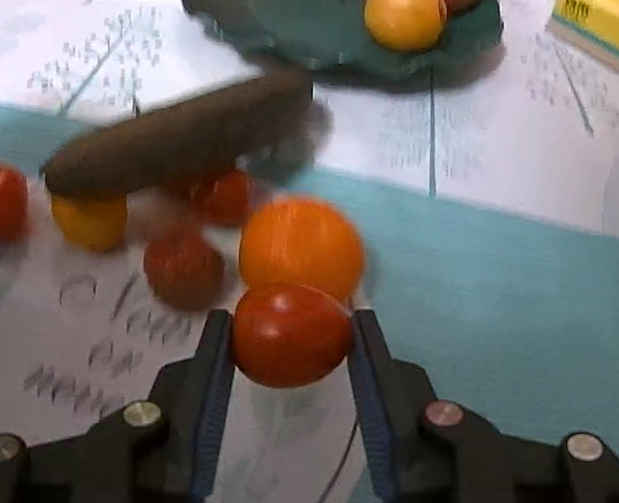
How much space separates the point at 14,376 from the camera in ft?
0.51

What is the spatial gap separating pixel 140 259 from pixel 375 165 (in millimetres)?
122

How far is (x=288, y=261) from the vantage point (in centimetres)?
16.0

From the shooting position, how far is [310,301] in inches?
4.31

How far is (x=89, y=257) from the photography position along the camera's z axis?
189 millimetres

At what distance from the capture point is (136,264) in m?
0.19

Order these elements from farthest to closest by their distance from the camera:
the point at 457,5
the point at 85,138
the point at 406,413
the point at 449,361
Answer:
the point at 457,5, the point at 449,361, the point at 85,138, the point at 406,413

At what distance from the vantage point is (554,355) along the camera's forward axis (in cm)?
18.2

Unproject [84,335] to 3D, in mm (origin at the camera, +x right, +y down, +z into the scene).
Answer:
(-87, 35, 170)

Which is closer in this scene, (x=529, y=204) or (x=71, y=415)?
(x=71, y=415)

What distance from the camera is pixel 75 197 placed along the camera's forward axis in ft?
0.50

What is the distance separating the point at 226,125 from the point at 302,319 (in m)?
0.10

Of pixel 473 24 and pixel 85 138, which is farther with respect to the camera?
pixel 473 24

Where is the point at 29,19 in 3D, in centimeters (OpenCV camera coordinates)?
(-22.4, -18.0, 29.8)

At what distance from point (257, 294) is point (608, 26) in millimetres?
380

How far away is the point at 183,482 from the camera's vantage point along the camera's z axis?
0.213 feet

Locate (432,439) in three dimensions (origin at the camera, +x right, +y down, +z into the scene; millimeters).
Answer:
(21, 32, 74)

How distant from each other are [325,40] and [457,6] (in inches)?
4.49

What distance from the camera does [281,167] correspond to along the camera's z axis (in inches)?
8.98

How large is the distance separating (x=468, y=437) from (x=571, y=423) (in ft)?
0.43

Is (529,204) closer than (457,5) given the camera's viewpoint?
Yes

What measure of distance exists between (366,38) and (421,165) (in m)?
0.11

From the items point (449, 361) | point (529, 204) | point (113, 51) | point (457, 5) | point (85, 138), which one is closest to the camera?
point (85, 138)
